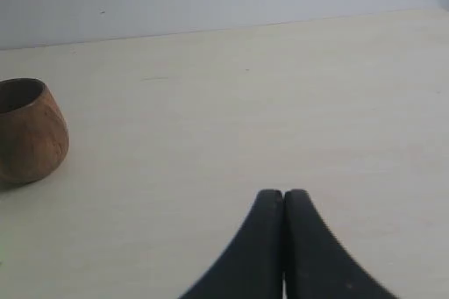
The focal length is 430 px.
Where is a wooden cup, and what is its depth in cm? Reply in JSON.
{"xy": [30, 131], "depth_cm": 35.4}
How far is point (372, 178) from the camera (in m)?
0.37
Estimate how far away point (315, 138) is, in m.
0.42
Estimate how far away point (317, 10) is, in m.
0.69
